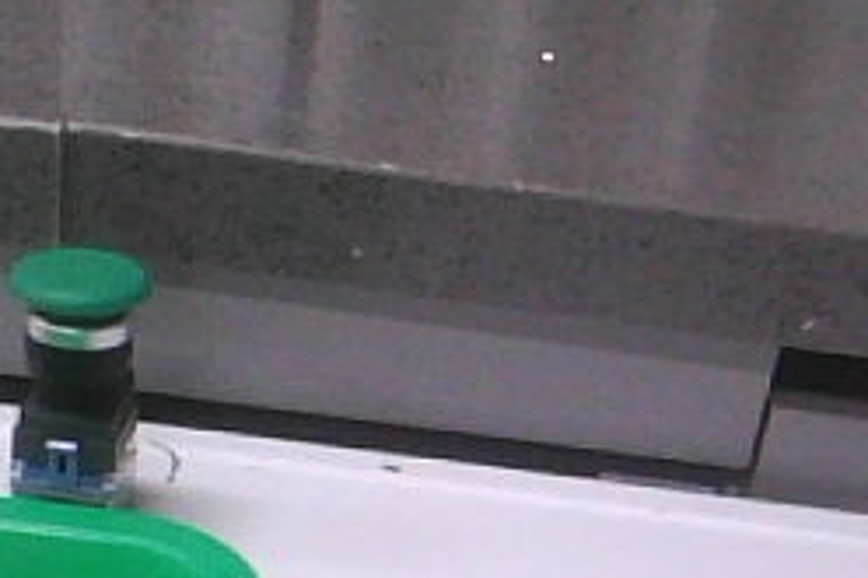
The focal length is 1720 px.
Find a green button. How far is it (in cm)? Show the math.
Position in the image: (71, 285)
Edges: (12, 283), (152, 283)
Span in the image = 152 - 12 = 140 px
Actual span ≈ 3.7 cm
Distance from the camera = focal length · actual span / span in the image = 1720 · 3.7 / 140 = 45.5 cm
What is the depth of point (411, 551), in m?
0.504
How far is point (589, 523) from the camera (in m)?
0.531
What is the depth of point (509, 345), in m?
0.541
